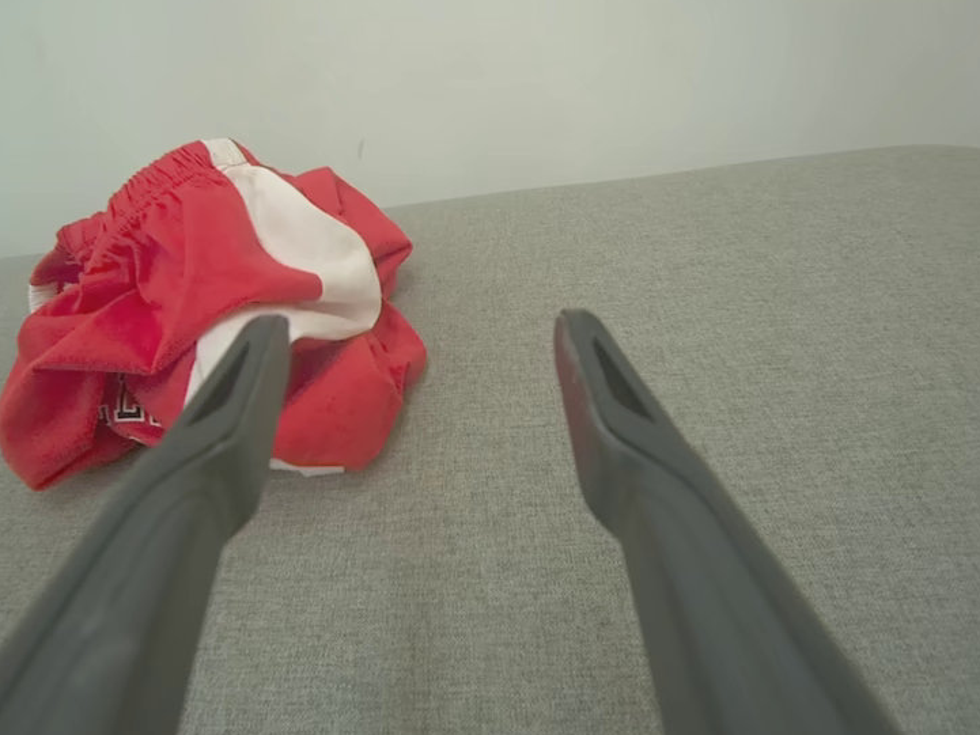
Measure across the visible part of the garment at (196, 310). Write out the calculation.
Physical size ≈ 13.1 cm
Endpoints: (25, 320), (386, 299)
Size in the image = √((386 − 25)² + (320 − 299)²) = 362 px
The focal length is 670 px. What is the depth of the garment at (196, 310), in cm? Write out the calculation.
Depth = focal length × physical size ÷ size in the image = 670 × 13.1 ÷ 362 = 24.2 cm
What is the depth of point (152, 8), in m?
0.583
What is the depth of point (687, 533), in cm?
7.3
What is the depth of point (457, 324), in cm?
31.5
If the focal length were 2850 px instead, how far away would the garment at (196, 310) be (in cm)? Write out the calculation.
Depth = focal length × physical size ÷ size in the image = 2850 × 13.1 ÷ 362 = 103.1 cm
